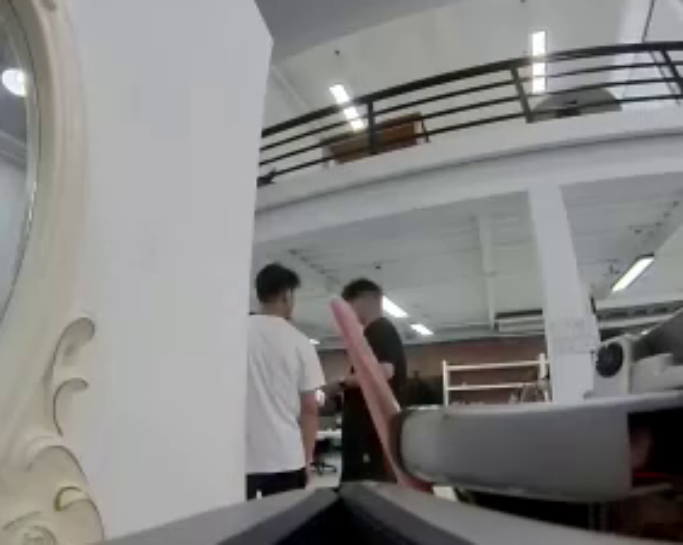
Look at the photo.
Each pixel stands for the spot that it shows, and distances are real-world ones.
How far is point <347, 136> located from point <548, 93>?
183.9 centimeters.
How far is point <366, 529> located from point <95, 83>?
50.2 centimeters.
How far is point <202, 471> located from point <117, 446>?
15.5 centimeters.
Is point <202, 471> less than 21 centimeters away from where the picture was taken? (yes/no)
No.
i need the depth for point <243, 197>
67.0 centimeters.
